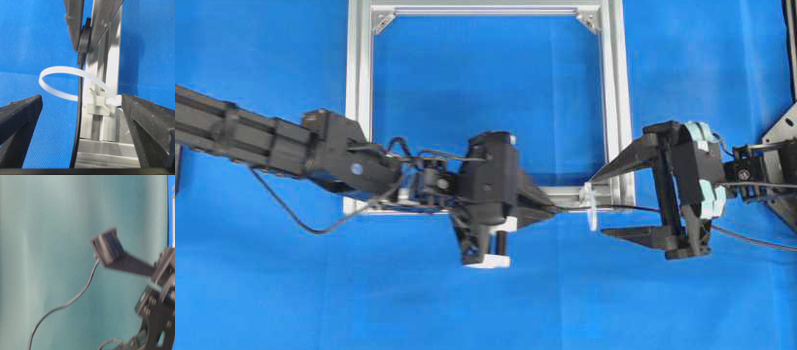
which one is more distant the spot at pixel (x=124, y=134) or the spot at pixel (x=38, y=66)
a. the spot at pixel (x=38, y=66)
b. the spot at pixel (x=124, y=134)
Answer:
a
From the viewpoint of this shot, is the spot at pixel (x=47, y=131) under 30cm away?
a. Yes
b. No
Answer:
a
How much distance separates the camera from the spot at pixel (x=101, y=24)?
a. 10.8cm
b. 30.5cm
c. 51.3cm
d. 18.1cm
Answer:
d
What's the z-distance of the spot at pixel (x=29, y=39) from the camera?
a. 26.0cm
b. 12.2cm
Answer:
a
